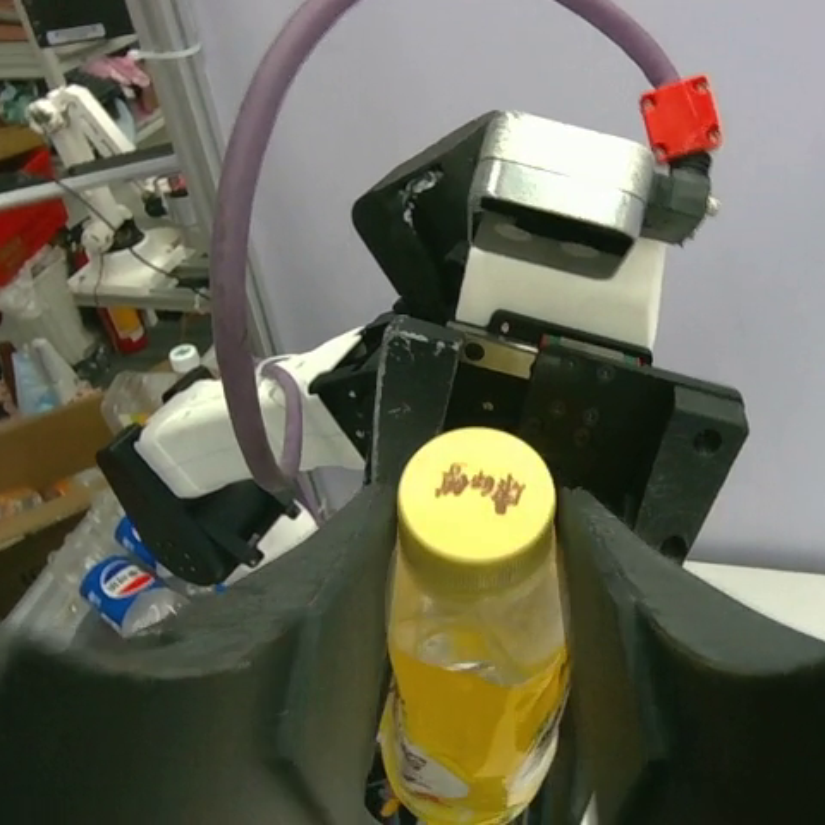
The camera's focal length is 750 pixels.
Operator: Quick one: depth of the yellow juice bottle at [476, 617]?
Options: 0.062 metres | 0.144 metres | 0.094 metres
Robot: 0.144 metres
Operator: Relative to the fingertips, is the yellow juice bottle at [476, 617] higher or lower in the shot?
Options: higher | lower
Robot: lower
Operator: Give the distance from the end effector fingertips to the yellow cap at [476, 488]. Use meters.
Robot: 0.013 metres
